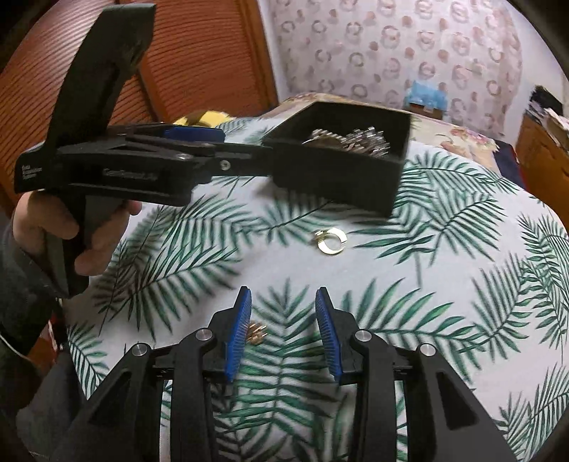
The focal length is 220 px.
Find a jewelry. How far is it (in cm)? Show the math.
Position in the image: (320, 236)
Edges: (317, 244), (347, 238)
Apparent span = √((347 − 317)² + (244 − 238)²) = 31 px
True span ≈ 2.5 cm
Distance = focal length × true span / apparent span = 220 × 2.5 / 31 = 17.7 cm
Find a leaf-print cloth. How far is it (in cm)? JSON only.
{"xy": [465, 272], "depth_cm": 12.9}
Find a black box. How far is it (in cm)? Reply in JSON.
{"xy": [364, 182], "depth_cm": 16.4}
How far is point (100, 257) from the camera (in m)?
0.124
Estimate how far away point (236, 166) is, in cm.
11.1
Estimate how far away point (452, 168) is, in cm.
20.3
